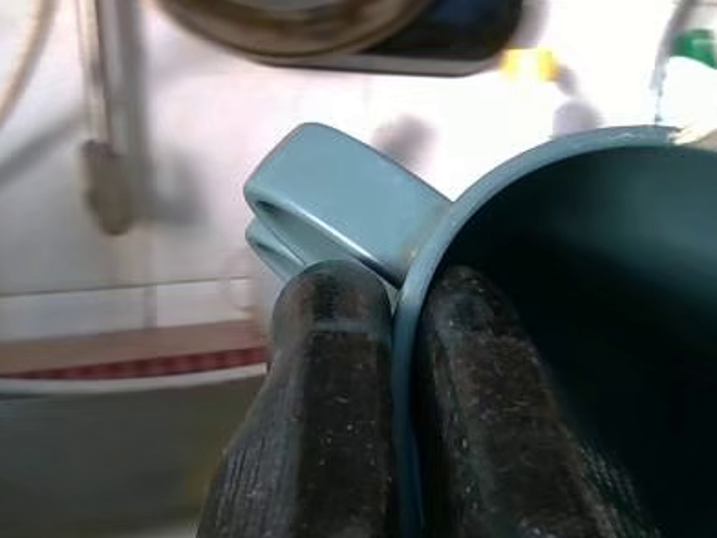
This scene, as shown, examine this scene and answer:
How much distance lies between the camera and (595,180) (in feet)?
0.306

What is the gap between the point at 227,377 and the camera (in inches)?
21.32

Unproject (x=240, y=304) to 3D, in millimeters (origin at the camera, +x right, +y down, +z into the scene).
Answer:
(-99, 30, 616)

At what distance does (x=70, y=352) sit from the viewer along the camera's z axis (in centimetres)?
55.3

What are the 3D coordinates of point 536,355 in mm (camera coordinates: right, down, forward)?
(16, 8, 66)

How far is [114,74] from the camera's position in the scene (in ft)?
1.771

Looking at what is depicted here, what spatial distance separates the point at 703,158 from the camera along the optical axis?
8.3 cm

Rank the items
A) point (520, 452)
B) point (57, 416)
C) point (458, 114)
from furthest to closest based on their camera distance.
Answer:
point (458, 114) > point (57, 416) > point (520, 452)

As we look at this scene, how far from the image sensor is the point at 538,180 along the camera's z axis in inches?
3.48

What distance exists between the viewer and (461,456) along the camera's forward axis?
0.057 metres

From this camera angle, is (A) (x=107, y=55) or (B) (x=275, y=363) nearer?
(B) (x=275, y=363)

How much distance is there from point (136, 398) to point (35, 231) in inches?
5.99

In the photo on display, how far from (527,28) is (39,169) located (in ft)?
1.397

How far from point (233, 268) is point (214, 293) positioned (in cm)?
2.7

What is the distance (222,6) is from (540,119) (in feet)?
0.828

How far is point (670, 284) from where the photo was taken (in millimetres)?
110

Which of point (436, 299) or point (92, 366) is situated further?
point (92, 366)

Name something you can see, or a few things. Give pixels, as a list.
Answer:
- mug (661, 408)
